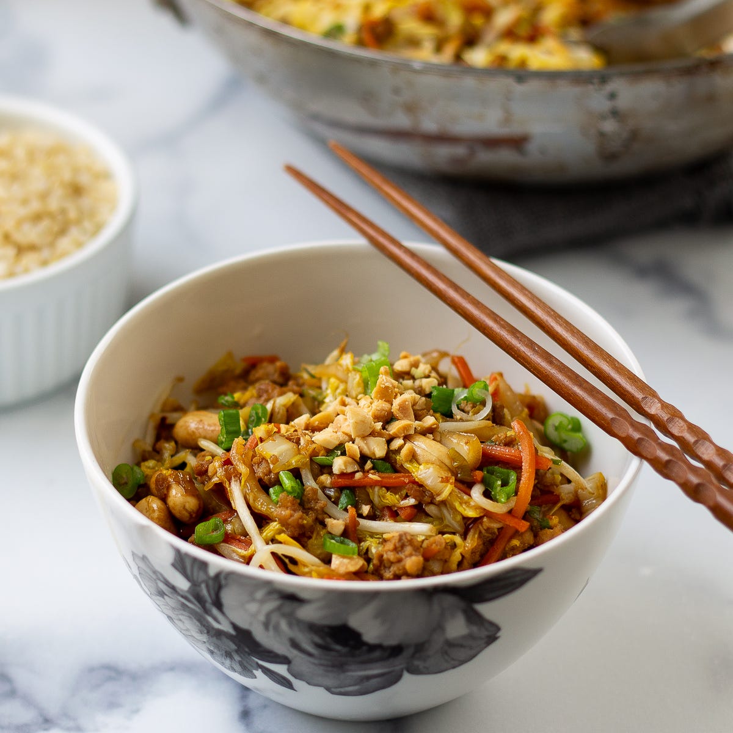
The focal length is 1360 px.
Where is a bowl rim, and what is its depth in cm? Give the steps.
Position in the image: (303, 580)
Edges: (74, 404), (633, 479)
Size in pixels = √((633 - 74)² + (479 - 404)²) = 564 px
True size ≈ 12.7 cm
Distance = focal length · true size / size in pixels = 1360 · 12.7 / 564 = 30.6 cm
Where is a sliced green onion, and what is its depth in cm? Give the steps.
Position in the image: (374, 366)
Edges: (364, 391), (385, 341)
Size in pixels = √((385 - 364)² + (391 - 341)²) = 54 px
True size ≈ 1.4 cm
Distance = focal length · true size / size in pixels = 1360 · 1.4 / 54 = 35.3 cm
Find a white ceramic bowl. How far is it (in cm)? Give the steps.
Position in the image: (335, 616)
Edges: (172, 286), (488, 677)
Size in pixels = √((488 - 172)² + (677 - 286)²) = 503 px
True size ≈ 11.5 cm
Distance = focal length · true size / size in pixels = 1360 · 11.5 / 503 = 31.1 cm
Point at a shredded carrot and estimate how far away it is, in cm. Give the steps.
Position in the image: (521, 492)
Edges: (495, 561), (531, 433)
Size in pixels = √((531 - 495)² + (561 - 433)²) = 133 px
True size ≈ 3.2 cm
Distance = focal length · true size / size in pixels = 1360 · 3.2 / 133 = 32.7 cm
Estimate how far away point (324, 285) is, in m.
0.400
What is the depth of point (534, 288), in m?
0.369
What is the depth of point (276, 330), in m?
0.406
